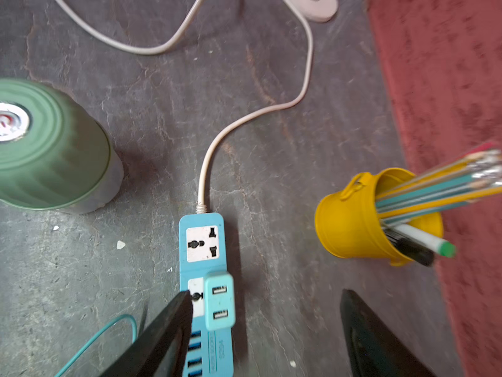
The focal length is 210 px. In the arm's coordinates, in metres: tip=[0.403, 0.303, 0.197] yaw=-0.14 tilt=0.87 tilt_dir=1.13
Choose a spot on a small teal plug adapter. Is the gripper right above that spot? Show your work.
Small teal plug adapter: pixel (218, 283)
Spot straight below the gripper: (228, 287)
Gap right in the image ≈ -0.008 m
Gap up in the image ≈ 0.003 m
Image right, in the arm's axes = (cos(yaw), sin(yaw)) = (cos(-0.14), sin(-0.14)) = (0.990, -0.140)
Image up, in the arm's axes = (-sin(yaw), cos(yaw)) = (0.140, 0.990)
Move = gap right · image right + gap up · image up = -0.008 · (0.990, -0.140) + 0.003 · (0.140, 0.990) = (-0.007, 0.004) m
Target = tip + move = (0.403, 0.303) + (-0.007, 0.004) = (0.396, 0.307) m
Length of the move = √((-0.007)² + 0.004²) = 0.008 m
Lined up (within 0.02 m)? 0.008 < 0.02, so yes
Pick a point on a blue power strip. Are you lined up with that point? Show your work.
Blue power strip: pixel (200, 228)
Spot straight below the gripper: (228, 287)
Gap right in the image ≈ -0.029 m
Gap up in the image ≈ 0.054 m
Image right, in the arm's axes = (cos(yaw), sin(yaw)) = (cos(-0.14), sin(-0.14)) = (0.990, -0.140)
Image up, in the arm's axes = (-sin(yaw), cos(yaw)) = (0.140, 0.990)
Move = gap right · image right + gap up · image up = -0.029 · (0.990, -0.140) + 0.054 · (0.140, 0.990) = (-0.021, 0.058) m
Target = tip + move = (0.403, 0.303) + (-0.021, 0.058) = (0.382, 0.361) m
Length of the move = √((-0.021)² + 0.058²) = 0.062 m
Lined up (within 0.02 m)? 0.062 ≥ 0.02, so no
